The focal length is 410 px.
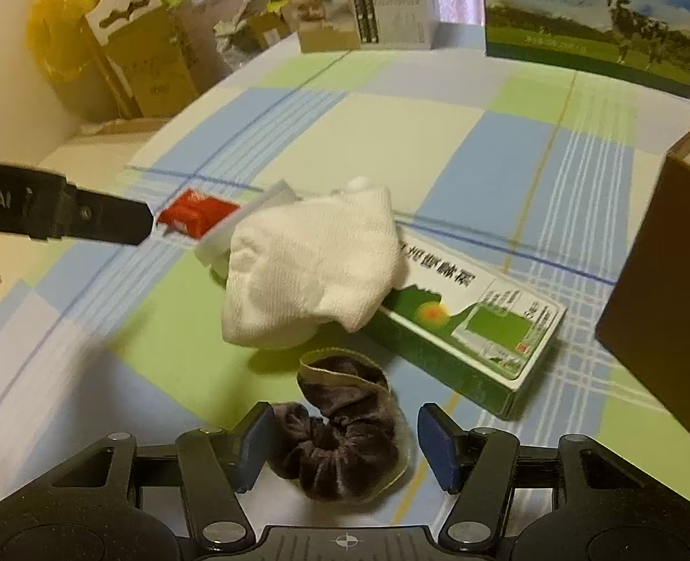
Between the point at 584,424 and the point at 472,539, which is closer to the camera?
the point at 472,539

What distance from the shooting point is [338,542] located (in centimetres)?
5.3

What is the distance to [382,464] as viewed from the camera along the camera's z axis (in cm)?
13.4

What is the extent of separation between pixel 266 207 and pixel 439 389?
0.135m

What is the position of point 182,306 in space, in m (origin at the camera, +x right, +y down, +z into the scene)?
(-0.108, 0.016, 0.264)

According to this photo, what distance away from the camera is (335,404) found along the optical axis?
0.141m

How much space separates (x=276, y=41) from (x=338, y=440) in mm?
1095

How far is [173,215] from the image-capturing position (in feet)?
1.001

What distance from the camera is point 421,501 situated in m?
0.163

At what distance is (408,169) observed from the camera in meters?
0.315

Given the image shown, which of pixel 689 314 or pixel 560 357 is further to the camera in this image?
pixel 560 357

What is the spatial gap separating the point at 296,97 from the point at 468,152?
0.714 ft

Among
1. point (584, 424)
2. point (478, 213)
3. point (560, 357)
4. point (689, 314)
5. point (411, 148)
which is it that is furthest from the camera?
point (411, 148)

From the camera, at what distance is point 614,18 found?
0.330 m

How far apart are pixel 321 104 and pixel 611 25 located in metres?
0.351

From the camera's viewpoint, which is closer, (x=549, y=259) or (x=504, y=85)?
(x=549, y=259)

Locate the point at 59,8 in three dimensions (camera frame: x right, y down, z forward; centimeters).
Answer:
(-95.3, -94.7, 93.5)

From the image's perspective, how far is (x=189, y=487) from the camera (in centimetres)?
6.7

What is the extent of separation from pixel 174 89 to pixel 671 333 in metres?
1.267

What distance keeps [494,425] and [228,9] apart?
133.9cm

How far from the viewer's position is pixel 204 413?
209 millimetres

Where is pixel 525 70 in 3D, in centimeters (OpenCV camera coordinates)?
(20.8, -24.9, 41.2)

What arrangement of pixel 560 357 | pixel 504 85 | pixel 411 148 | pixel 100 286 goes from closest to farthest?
pixel 560 357 < pixel 100 286 < pixel 411 148 < pixel 504 85
